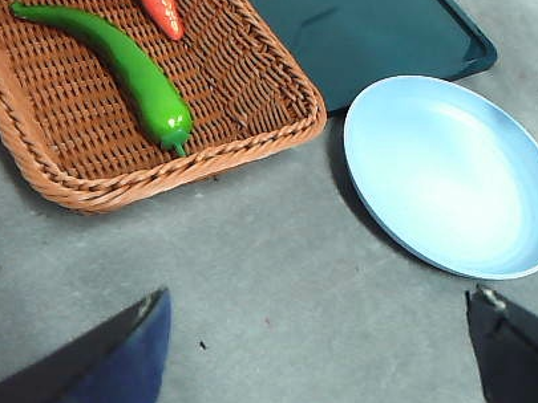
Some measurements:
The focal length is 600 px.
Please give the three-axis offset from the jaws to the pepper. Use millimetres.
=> Left by 138 mm, up by 5 mm, forward by 291 mm
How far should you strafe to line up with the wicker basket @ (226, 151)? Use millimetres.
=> Left by 57 mm
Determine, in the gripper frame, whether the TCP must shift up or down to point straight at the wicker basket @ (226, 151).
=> Down
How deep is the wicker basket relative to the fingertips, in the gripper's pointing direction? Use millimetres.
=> 226 mm
